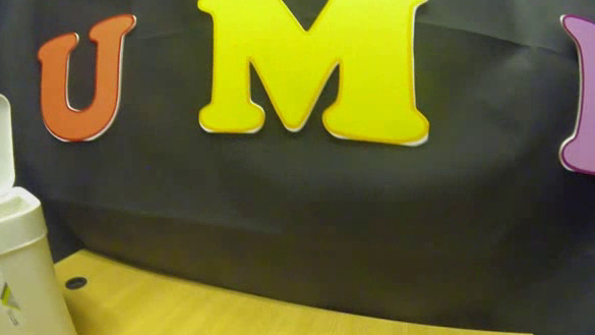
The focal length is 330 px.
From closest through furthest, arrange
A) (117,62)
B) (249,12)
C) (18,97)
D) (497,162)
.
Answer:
(497,162) < (249,12) < (117,62) < (18,97)

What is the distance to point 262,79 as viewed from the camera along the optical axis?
1.540ft

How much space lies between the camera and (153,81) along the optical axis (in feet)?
1.710

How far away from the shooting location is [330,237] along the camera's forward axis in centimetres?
50.2

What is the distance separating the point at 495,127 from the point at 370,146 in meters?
0.187

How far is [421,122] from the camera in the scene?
42.3 centimetres

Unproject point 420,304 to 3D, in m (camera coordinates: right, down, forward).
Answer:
(0.229, 0.267, 0.505)

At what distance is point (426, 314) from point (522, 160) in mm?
352

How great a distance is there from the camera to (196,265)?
1.961 feet

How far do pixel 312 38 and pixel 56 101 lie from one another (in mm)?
574

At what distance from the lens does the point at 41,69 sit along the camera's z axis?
0.577 metres

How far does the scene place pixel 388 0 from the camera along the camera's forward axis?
0.404 metres

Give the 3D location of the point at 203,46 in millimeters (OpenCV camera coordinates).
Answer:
(-145, -234, 490)

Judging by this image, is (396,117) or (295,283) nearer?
(396,117)

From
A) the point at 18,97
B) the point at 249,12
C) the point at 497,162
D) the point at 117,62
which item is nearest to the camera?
the point at 497,162

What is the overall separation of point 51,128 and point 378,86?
0.696 meters

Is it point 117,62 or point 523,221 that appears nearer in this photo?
point 523,221

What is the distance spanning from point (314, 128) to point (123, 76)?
376 millimetres

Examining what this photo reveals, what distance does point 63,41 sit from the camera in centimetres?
54.8

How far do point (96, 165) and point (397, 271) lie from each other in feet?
2.039

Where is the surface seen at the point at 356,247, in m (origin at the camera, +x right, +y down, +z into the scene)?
(0.096, 0.142, 0.497)

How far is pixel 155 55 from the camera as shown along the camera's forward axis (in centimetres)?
51.2
